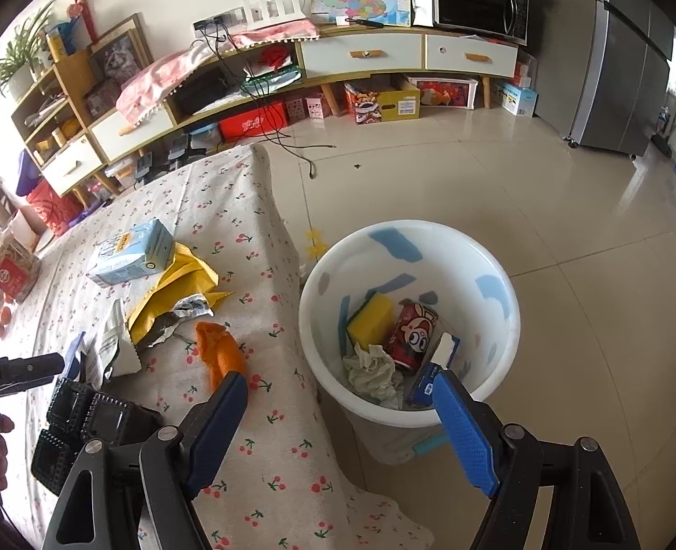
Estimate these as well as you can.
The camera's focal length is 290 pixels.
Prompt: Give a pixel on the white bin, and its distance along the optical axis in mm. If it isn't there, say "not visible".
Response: (x=409, y=246), 291 mm

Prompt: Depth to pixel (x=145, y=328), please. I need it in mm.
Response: Approximately 205 mm

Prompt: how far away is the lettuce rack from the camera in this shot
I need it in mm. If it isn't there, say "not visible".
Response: not visible

